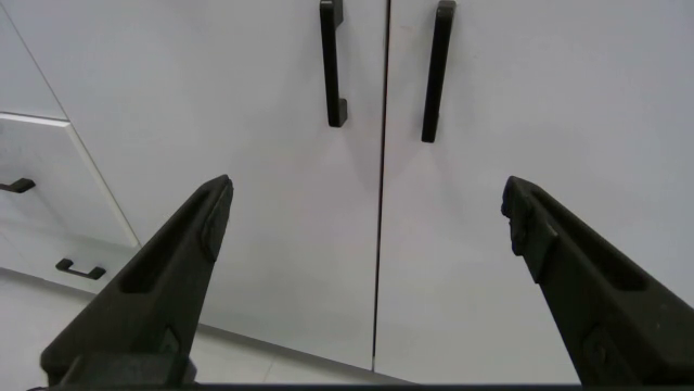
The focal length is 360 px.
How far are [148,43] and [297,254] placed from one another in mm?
293

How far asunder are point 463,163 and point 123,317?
0.977 feet

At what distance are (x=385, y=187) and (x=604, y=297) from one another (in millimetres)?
287

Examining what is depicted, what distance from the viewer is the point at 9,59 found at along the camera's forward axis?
401mm

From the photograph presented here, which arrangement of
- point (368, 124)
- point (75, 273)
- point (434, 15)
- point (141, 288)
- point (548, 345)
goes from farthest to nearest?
point (75, 273), point (548, 345), point (368, 124), point (434, 15), point (141, 288)

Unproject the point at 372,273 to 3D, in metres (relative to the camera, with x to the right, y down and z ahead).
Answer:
(0.035, 0.099, 0.457)

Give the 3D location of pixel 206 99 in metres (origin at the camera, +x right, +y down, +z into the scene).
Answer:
(-0.140, -0.098, 0.354)

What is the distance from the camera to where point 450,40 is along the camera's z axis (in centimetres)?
25.8

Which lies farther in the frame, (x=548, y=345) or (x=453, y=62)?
(x=548, y=345)

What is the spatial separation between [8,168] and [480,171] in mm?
680

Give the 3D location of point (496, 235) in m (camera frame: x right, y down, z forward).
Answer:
(0.155, 0.039, 0.361)

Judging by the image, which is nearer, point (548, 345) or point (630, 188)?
point (630, 188)

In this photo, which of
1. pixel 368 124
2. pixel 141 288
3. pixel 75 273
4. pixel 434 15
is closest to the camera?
pixel 141 288

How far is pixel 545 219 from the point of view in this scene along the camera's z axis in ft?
0.326

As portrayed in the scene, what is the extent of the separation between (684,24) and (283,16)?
0.887ft

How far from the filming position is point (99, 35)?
341 millimetres

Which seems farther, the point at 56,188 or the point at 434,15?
the point at 56,188

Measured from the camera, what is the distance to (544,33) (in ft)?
0.783

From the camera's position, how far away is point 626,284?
3.14 inches

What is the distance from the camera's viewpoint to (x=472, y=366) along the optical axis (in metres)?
0.525

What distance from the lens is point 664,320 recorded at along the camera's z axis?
2.69 inches

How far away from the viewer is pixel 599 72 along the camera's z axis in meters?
0.245

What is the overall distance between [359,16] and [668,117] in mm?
236
